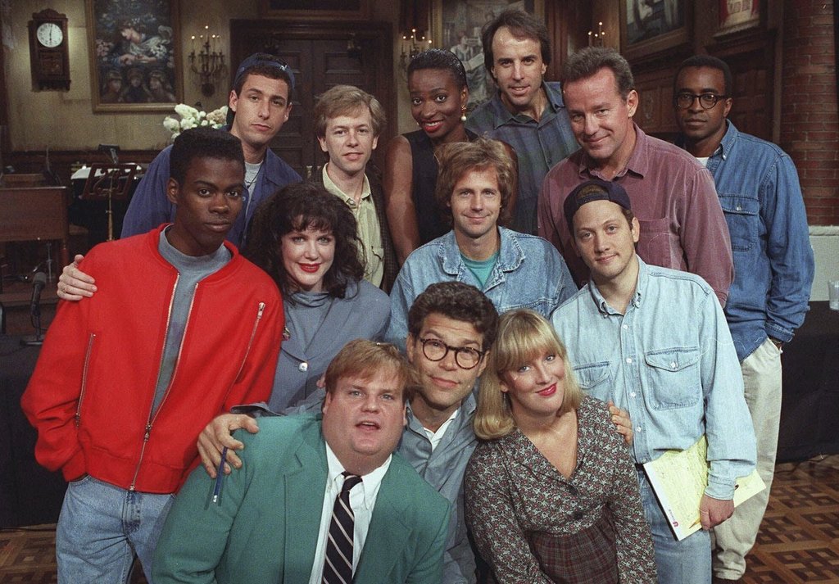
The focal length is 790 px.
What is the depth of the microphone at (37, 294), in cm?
334.8
